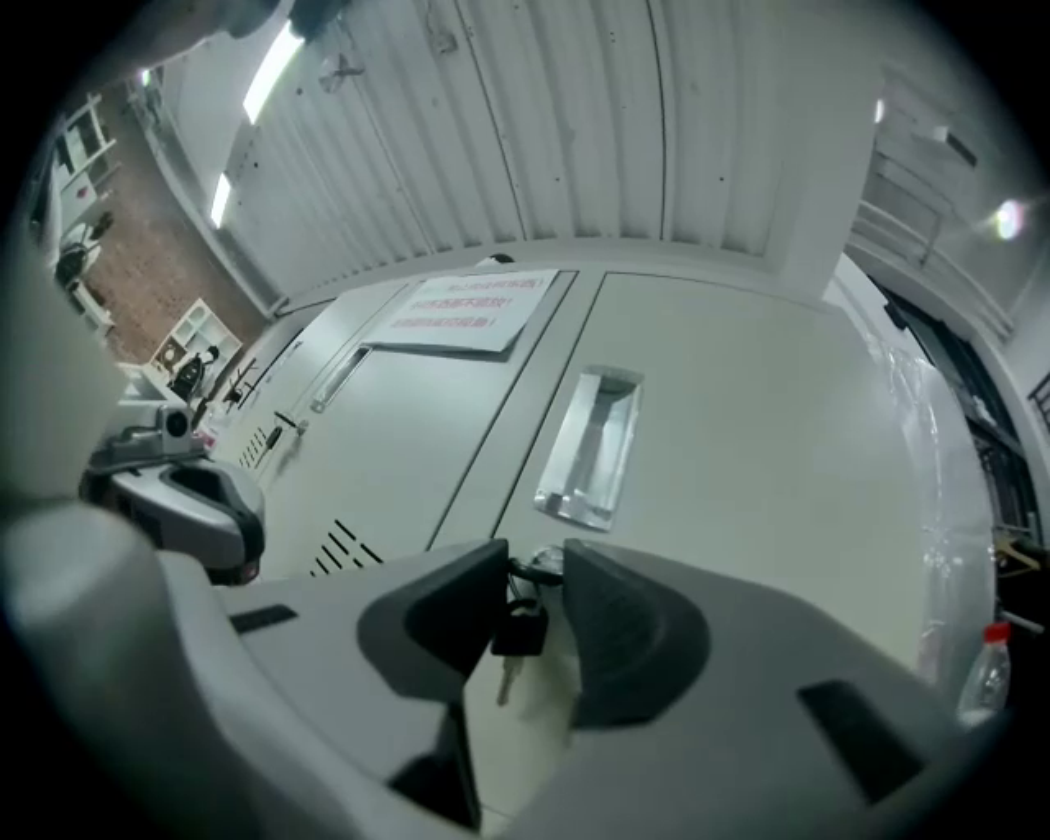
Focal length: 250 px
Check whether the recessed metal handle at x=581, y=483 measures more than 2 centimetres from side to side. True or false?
true
